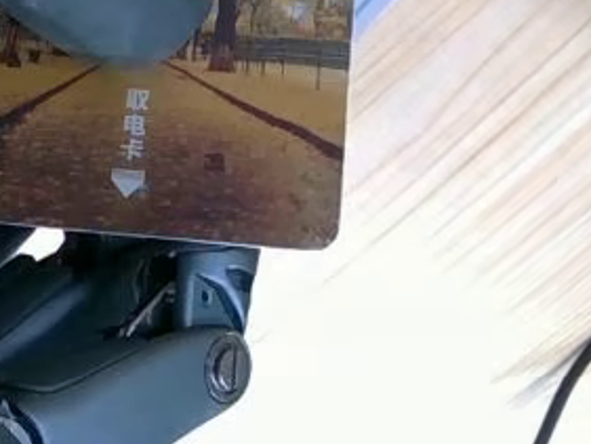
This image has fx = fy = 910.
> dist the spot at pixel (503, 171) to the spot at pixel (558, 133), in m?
The estimated distance from the spot at pixel (558, 133) to the spot at pixel (503, 171) is 0.017 m.
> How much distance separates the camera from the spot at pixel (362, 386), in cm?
From the lens, the spot at pixel (362, 386) is about 28.7 cm away.
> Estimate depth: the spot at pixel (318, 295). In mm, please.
Looking through the camera, the spot at pixel (318, 295) is about 256 mm away.
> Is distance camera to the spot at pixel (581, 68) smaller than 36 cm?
Yes
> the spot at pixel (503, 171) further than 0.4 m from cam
No
